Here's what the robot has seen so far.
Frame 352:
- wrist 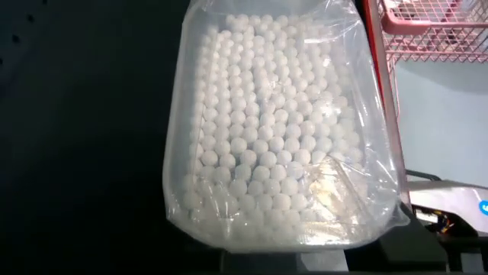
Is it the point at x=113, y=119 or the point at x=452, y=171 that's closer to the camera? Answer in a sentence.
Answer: The nearer one is the point at x=113, y=119.
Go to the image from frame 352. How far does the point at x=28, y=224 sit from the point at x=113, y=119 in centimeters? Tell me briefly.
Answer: Looks like 9.1 centimetres.
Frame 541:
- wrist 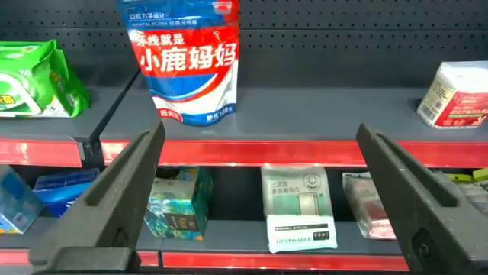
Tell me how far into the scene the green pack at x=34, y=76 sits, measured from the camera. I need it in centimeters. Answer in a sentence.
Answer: It's roughly 37.2 centimetres from the lens.
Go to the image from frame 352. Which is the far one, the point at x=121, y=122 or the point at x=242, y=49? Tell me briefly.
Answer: Looks like the point at x=121, y=122.
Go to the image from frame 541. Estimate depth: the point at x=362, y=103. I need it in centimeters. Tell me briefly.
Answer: About 43.7 centimetres.
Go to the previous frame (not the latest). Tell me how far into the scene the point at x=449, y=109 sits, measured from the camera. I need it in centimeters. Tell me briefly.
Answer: 106.0 centimetres or so.
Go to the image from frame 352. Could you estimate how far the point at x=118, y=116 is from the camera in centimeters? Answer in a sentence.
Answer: Its depth is about 20.3 centimetres.
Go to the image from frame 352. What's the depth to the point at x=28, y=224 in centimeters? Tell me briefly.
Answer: Somewhere near 17.0 centimetres.
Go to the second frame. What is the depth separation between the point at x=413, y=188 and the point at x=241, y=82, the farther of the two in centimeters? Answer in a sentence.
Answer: It's 41.2 centimetres farther away.
